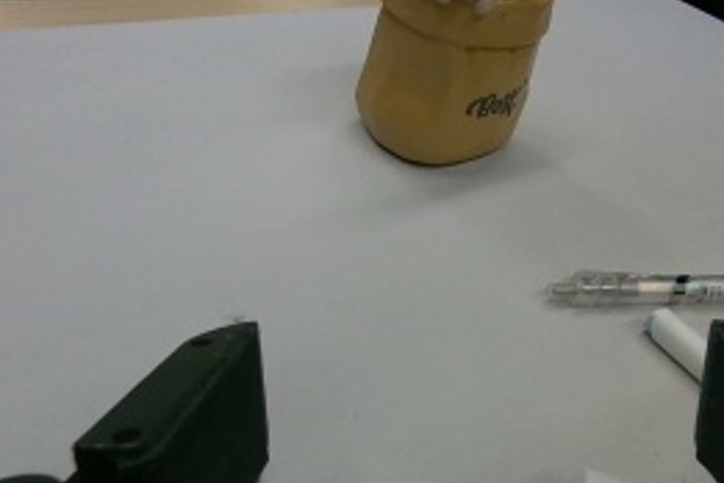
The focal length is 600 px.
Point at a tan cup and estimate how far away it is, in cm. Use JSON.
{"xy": [450, 59], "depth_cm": 25.5}
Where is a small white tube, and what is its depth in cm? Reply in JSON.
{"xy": [683, 342], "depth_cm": 22.2}
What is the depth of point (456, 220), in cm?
26.7
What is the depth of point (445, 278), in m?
0.238
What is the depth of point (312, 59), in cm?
35.7
